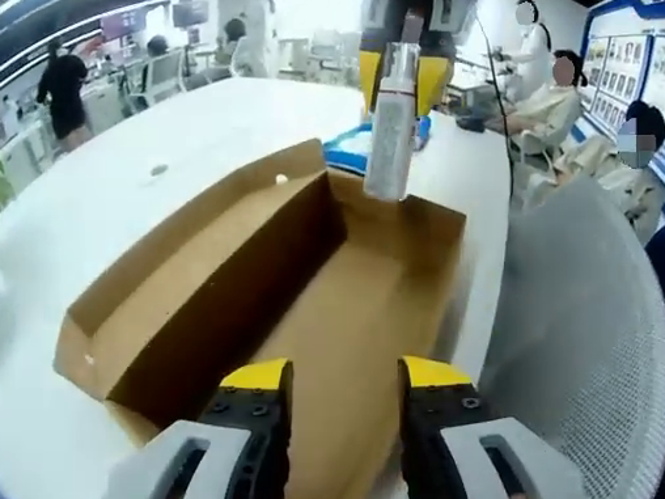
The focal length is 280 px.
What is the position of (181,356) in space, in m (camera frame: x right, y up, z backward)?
(-0.112, -0.079, -0.171)

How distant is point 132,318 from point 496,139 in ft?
2.852

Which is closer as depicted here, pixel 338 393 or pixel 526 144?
pixel 338 393

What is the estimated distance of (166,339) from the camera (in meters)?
0.157

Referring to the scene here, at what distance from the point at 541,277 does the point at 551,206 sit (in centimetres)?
11.7

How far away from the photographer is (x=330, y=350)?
238 millimetres

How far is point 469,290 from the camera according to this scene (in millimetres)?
291

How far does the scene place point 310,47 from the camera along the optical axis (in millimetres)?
3714

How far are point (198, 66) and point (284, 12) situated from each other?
195.0cm

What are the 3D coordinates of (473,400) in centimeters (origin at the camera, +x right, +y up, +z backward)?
(4.3, -4.7, -6.9)

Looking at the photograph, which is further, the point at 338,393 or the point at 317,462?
the point at 338,393

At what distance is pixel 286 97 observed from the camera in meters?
0.761

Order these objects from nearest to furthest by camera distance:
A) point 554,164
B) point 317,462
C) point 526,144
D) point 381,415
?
point 317,462, point 381,415, point 554,164, point 526,144

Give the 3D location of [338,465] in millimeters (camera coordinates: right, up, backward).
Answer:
(2, -166, -165)

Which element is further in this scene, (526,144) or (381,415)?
(526,144)

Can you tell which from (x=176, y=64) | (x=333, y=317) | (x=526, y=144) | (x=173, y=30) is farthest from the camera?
(x=173, y=30)

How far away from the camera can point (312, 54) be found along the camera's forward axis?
3.784 m

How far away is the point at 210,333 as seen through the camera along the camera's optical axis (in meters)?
0.196

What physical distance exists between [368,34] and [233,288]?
0.230 meters

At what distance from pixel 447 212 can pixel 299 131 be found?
433mm

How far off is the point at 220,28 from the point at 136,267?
395.0cm

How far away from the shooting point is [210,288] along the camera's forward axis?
0.614ft

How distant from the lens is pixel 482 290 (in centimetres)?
29.1
